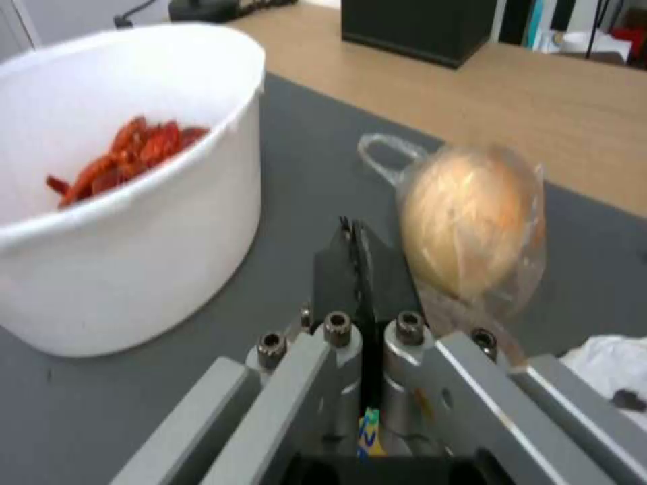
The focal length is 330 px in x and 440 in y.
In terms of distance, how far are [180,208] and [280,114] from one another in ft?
0.773

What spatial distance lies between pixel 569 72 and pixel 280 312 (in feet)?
1.433

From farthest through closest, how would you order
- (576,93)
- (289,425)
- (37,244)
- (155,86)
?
(576,93), (155,86), (37,244), (289,425)

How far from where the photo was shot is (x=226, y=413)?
0.069 meters

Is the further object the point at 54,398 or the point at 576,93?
the point at 576,93

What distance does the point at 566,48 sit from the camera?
75.0 cm

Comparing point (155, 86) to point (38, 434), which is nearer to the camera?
point (38, 434)

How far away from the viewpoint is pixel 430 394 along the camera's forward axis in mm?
81

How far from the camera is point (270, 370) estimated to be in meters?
0.090

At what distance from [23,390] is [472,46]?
542 millimetres

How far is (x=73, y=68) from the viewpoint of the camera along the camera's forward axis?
27.8 cm

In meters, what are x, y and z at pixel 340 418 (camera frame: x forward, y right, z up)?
(0.092, 0.004, -0.037)

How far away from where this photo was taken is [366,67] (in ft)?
1.507

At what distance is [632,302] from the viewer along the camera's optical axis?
20.6 cm

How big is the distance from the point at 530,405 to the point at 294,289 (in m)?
0.179

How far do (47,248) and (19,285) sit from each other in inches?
1.28

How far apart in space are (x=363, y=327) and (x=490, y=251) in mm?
121

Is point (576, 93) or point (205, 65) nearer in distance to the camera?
point (205, 65)

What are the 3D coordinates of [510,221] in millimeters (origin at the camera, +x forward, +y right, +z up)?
(186, 106, 8)

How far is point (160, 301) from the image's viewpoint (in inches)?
7.60

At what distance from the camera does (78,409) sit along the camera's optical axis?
190mm

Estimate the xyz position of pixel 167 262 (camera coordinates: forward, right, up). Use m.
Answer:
(0.182, -0.088, -0.009)

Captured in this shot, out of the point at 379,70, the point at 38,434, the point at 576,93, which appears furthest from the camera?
the point at 379,70
